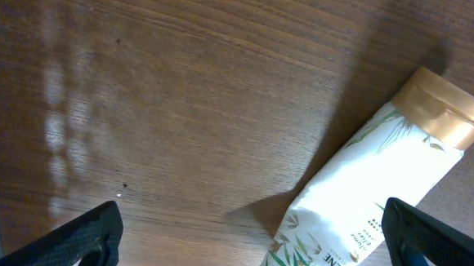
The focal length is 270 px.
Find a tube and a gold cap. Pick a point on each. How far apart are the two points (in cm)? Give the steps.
Tube: pixel (410, 144), depth ≈ 14.6 cm
Gold cap: pixel (450, 114), depth ≈ 13.5 cm
Gap across the image ≈ 2.1 cm
Depth gap = 14.6 − 13.5 = 1.1 cm
Straight-line distance = √(gap across the image² + depth gap²) = √(2.1² + 1.1²) = 2.4 cm
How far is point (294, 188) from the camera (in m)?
0.212
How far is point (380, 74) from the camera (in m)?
0.172
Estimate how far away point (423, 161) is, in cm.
14.7
